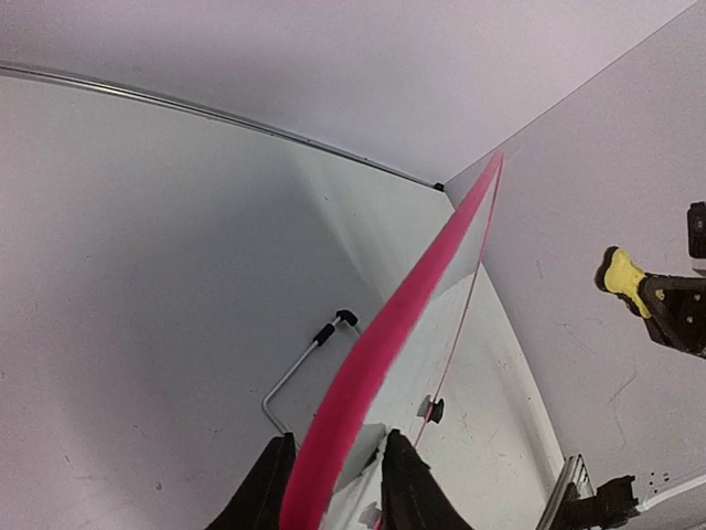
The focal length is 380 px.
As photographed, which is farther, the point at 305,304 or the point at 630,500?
the point at 630,500

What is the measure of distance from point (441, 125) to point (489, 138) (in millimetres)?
176

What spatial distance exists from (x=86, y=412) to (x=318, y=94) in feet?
1.59

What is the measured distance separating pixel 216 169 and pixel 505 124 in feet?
2.15

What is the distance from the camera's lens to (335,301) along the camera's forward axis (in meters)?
0.41

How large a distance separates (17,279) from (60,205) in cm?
7.4

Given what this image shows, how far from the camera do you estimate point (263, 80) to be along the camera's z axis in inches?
17.79

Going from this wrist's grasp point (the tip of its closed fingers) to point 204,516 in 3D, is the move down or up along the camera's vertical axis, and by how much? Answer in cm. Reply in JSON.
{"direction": "down", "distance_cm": 12.5}

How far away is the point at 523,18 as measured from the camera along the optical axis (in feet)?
1.56

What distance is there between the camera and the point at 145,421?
0.21 meters

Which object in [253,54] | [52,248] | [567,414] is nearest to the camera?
[52,248]

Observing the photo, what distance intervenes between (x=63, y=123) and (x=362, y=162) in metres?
0.50

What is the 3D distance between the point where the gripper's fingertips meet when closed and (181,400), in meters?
0.20

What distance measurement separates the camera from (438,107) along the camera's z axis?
24.97 inches

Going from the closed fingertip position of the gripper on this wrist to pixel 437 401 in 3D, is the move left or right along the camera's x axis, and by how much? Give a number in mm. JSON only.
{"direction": "right", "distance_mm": 120}

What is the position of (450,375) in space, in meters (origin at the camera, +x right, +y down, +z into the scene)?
(0.152, 0.166, 0.500)

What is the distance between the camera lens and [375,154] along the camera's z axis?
0.71 meters

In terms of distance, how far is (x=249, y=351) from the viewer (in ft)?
1.00

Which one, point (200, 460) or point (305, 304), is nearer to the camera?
point (200, 460)

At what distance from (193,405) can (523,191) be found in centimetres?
80.7

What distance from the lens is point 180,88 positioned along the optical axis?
40.9 cm

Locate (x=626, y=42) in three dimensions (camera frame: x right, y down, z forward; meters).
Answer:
(0.631, -0.480, 0.576)

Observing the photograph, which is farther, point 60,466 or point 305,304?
point 305,304

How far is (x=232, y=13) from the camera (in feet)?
1.14

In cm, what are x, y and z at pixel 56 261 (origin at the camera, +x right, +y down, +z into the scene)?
(-20.9, 0.2, 22.0)

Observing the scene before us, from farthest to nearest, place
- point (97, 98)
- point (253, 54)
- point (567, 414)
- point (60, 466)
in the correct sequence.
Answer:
point (567, 414) → point (253, 54) → point (97, 98) → point (60, 466)

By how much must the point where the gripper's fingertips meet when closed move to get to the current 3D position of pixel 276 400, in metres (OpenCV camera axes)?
(-0.057, 0.067, 0.204)
